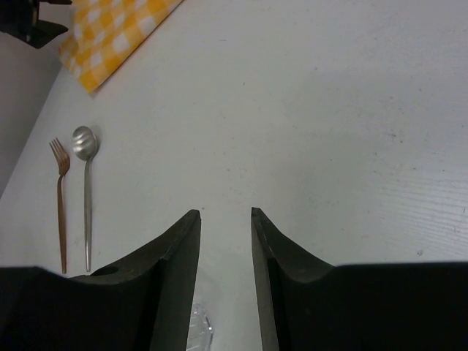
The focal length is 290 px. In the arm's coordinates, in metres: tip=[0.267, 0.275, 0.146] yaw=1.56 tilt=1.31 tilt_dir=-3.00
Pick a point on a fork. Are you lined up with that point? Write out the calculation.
Fork: pixel (62, 157)
Spot straight below the gripper: (297, 247)
Gap right in the image ~ -0.369 m
Gap up in the image ~ 0.171 m
Image right, in the arm's axes = (cos(yaw), sin(yaw)) = (cos(1.56), sin(1.56)) = (0.011, 1.000)
Image up, in the arm's axes = (-sin(yaw), cos(yaw)) = (-1.000, 0.011)
Move = gap right * image right + gap up * image up = -0.369 * (0.011, 1.000) + 0.171 * (-1.000, 0.011) = (-0.175, -0.367) m
Target = tip + move = (0.267, 0.275) + (-0.175, -0.367) = (0.092, -0.092) m
Length of the move = sqrt((-0.175)**2 + (-0.367)**2) = 0.407 m
Lined up (within 0.02 m)? 0.407 >= 0.02, so no
